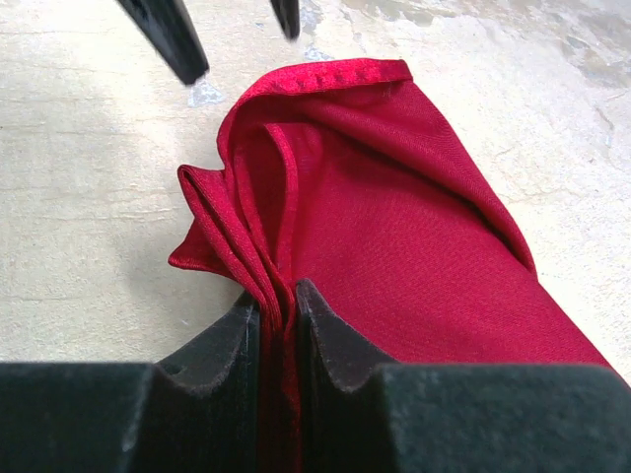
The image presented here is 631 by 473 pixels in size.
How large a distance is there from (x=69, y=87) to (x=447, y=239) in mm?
178

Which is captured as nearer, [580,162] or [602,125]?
[580,162]

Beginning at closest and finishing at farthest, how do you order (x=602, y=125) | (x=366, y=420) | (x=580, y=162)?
1. (x=366, y=420)
2. (x=580, y=162)
3. (x=602, y=125)

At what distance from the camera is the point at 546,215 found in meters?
0.203

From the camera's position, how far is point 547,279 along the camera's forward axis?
184mm

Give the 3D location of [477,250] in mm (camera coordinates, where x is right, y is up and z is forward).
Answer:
(61, -6, 166)

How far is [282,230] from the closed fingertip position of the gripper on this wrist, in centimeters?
2.0

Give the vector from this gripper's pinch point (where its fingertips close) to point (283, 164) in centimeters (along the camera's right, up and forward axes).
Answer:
(0.1, 4.5, 1.1)

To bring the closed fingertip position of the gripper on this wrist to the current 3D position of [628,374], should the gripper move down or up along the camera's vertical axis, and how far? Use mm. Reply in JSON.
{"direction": "down", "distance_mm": 34}

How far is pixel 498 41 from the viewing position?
0.897 ft

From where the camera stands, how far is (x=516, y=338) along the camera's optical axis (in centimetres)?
15.3

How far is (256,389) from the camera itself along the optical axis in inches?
3.96

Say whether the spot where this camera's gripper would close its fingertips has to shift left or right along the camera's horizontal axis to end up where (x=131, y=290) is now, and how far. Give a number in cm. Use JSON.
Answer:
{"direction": "left", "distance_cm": 5.2}

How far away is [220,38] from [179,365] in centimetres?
20.0

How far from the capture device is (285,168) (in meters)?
0.159

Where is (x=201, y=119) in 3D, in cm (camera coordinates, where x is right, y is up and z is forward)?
(-5.2, 5.3, 19.3)

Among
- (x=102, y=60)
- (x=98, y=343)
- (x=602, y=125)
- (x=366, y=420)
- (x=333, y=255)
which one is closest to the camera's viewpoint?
(x=366, y=420)

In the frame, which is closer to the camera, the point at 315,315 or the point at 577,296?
the point at 315,315

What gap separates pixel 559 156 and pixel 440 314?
0.423ft

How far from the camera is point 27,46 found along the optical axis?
0.644 feet

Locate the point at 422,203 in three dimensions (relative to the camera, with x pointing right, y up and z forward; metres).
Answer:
(0.042, 0.013, 0.173)

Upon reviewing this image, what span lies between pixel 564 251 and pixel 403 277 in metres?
0.085

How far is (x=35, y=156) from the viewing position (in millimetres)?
166

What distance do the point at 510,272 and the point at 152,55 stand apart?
191 millimetres

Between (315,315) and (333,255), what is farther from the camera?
(333,255)

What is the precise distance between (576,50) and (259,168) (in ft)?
0.799

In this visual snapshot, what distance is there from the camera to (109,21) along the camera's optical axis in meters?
0.217
